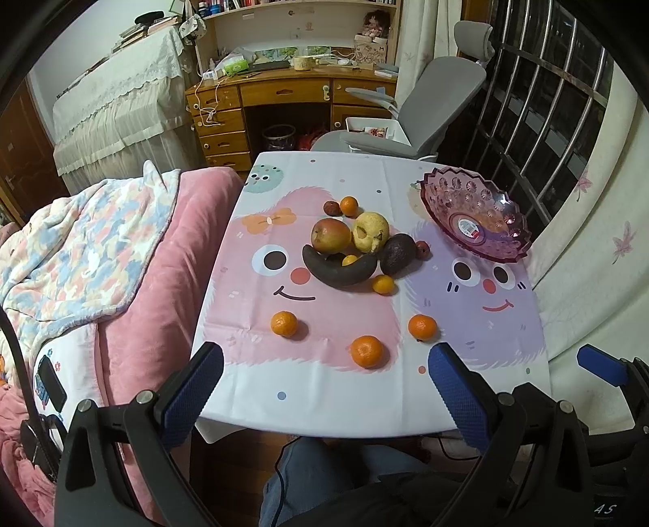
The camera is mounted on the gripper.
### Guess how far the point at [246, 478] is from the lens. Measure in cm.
76.3 centimetres.

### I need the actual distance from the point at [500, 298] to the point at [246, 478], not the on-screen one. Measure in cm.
112.2 centimetres.

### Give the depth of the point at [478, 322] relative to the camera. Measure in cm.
37.9 centimetres.

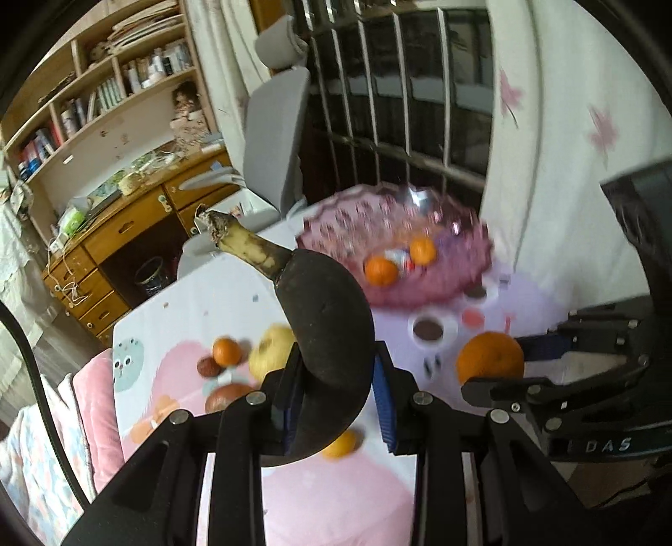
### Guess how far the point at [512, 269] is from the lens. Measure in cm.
35.1 centimetres.

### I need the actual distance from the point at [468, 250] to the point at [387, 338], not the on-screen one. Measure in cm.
17.1 centimetres.

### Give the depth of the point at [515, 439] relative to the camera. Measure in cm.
5.1 centimetres.

